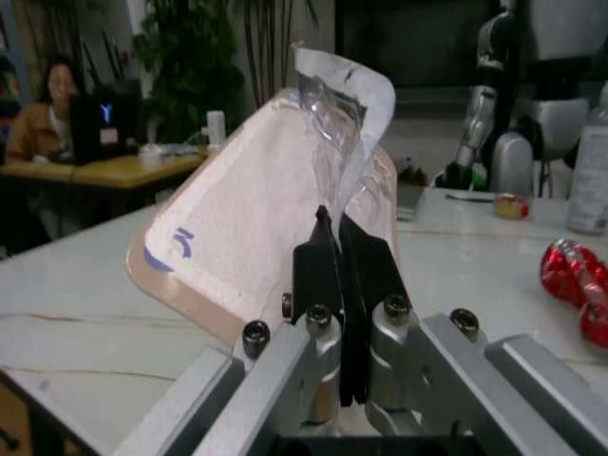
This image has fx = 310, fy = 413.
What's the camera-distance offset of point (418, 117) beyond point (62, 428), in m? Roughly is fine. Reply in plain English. Roughly 1.9 m farther from the camera.
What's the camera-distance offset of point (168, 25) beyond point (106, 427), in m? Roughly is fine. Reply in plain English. Roughly 2.1 m farther from the camera.
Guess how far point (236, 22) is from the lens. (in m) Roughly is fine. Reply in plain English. That's 2.6 m.
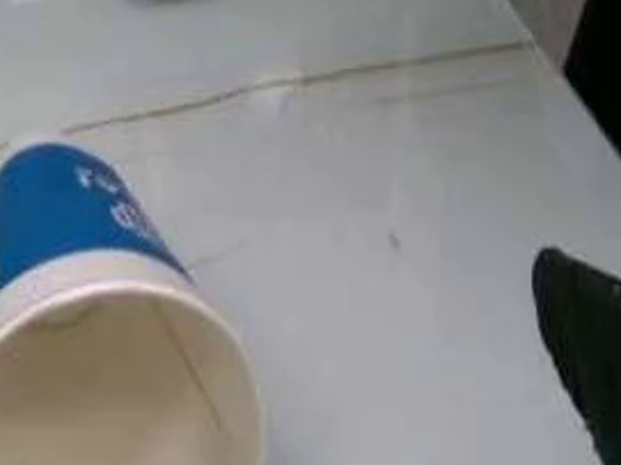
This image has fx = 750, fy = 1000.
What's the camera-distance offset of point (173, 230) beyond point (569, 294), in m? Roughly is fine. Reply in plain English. Roughly 0.2 m farther from the camera.
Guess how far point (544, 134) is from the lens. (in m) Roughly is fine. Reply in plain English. That's 0.4 m.
